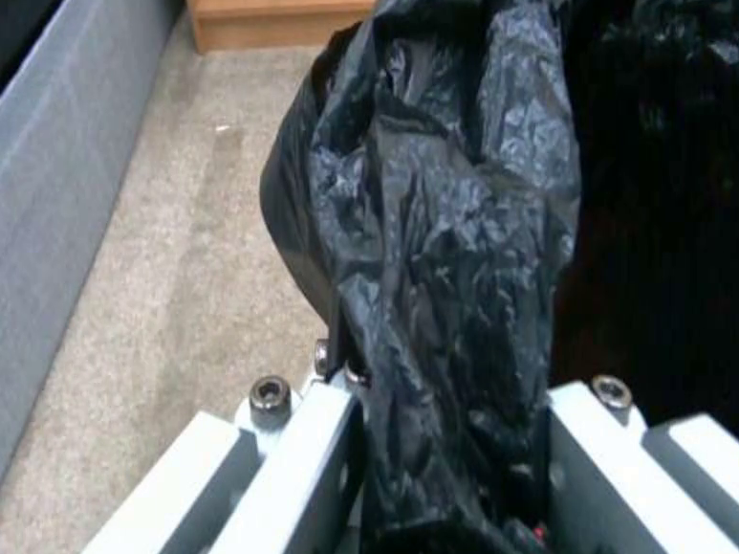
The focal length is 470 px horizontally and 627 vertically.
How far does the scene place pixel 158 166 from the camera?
74.3 centimetres

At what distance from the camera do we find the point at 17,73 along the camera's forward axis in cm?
54.6

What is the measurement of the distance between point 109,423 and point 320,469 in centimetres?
52.5

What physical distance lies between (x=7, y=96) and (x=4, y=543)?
0.362 metres

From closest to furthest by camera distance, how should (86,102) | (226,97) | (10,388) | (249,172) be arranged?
(10,388) < (86,102) < (249,172) < (226,97)

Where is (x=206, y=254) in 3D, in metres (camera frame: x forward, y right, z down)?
(0.643, -0.224, -0.023)

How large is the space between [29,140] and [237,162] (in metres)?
0.289

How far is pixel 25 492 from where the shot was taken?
478 mm

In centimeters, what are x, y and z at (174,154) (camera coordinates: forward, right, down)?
(75.7, -31.9, -15.0)

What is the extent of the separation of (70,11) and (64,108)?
13.7 cm

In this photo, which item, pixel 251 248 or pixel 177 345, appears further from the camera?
pixel 251 248

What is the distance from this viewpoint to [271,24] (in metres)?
0.903

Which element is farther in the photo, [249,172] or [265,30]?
[265,30]

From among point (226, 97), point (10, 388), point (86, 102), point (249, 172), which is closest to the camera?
point (10, 388)

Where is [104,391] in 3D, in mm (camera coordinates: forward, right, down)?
(537, -305, 99)

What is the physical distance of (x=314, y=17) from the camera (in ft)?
2.941

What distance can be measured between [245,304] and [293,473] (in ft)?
1.760

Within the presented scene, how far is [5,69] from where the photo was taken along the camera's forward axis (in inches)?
21.17

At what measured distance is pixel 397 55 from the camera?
0.398ft

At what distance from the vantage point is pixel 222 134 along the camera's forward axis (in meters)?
0.782

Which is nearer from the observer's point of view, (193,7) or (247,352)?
(247,352)

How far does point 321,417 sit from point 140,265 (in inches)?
24.46

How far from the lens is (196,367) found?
551mm
